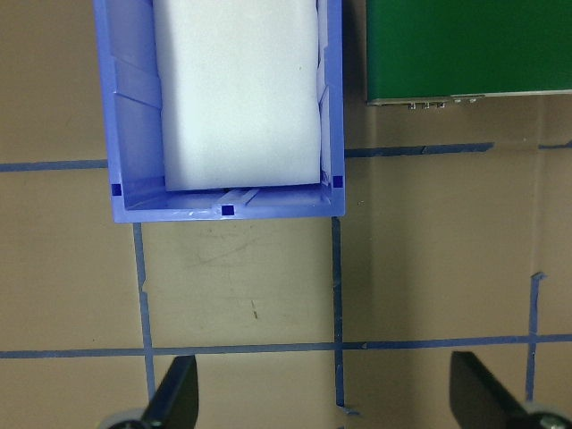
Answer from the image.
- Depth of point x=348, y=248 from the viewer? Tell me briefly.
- Its depth is about 50.2 cm.
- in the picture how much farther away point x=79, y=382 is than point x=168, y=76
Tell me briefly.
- Close to 9.6 cm.
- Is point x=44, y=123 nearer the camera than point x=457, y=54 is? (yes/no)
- no
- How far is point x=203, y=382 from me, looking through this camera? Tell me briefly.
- Maybe 53.6 cm.
